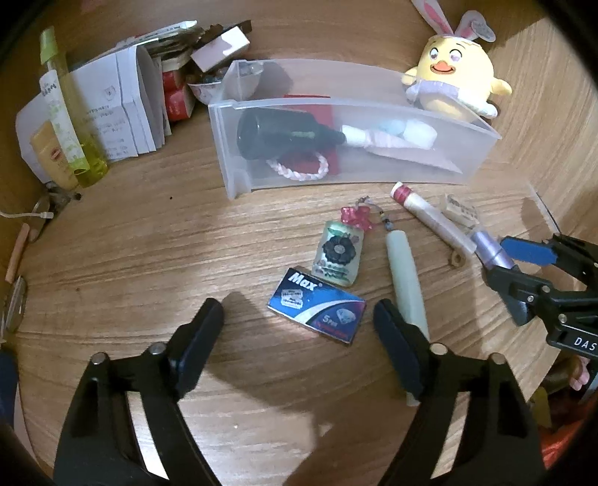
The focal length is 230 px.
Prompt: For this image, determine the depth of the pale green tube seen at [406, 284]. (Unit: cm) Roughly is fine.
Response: 12

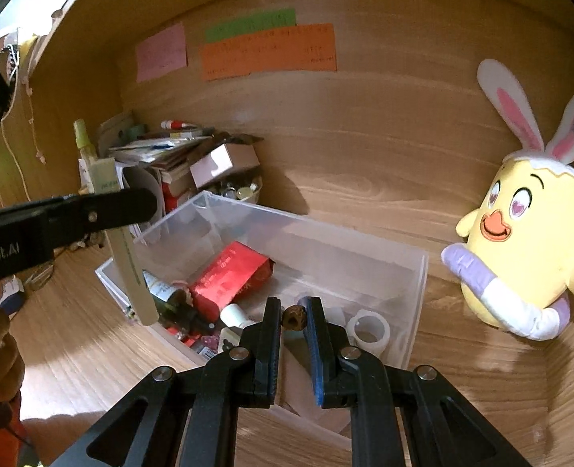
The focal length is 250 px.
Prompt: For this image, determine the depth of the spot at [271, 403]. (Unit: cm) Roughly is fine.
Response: 6

